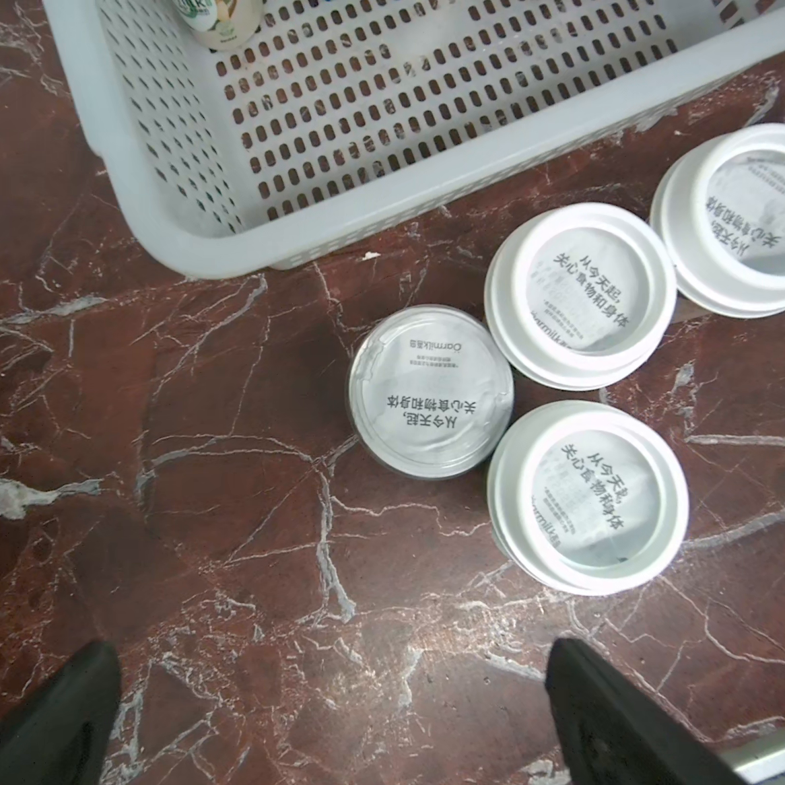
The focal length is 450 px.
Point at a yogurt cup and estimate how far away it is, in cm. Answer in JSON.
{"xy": [429, 385], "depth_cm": 20.3}
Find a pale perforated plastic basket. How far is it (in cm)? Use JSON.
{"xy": [272, 149], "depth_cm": 27.1}
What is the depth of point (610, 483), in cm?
17.9
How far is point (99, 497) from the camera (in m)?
0.26
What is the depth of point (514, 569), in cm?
24.5
